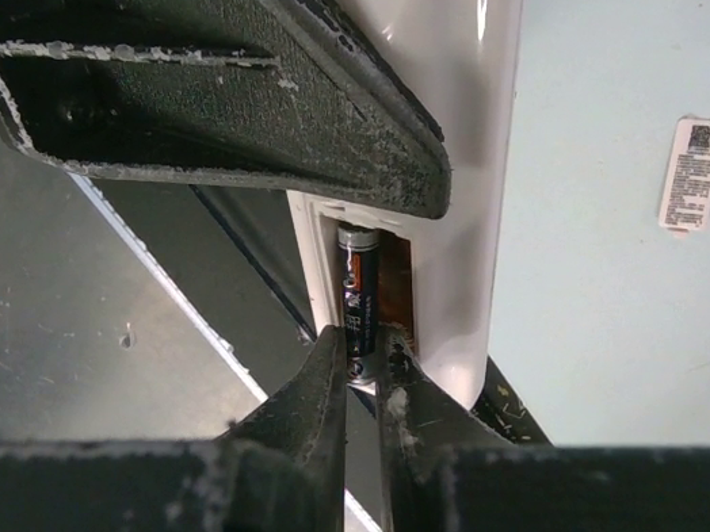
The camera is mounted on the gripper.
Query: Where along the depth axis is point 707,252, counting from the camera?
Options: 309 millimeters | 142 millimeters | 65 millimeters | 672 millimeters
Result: 309 millimeters
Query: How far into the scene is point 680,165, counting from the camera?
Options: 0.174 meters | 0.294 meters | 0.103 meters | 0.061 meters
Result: 0.294 meters
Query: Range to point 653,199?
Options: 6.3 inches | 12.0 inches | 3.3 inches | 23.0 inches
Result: 12.0 inches
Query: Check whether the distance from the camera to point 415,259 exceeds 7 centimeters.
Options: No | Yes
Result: Yes
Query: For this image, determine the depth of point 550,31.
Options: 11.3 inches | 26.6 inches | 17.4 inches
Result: 11.3 inches
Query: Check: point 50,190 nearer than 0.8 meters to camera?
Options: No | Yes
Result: Yes
